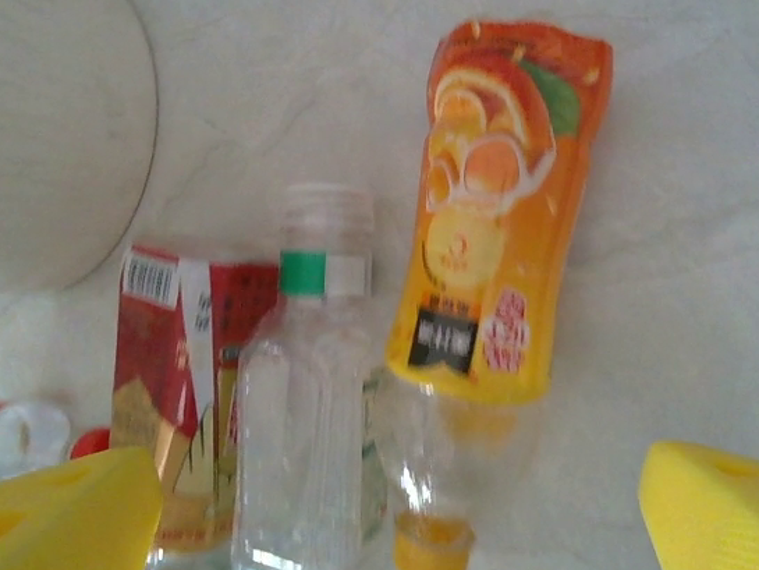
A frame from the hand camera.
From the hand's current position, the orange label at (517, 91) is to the right.
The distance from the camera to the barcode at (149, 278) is 0.234 meters.
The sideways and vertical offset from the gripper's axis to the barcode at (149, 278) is 0.105 meters to the left and 0.035 meters down.
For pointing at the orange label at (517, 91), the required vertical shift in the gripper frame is up.
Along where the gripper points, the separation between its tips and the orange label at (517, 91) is 0.111 meters.
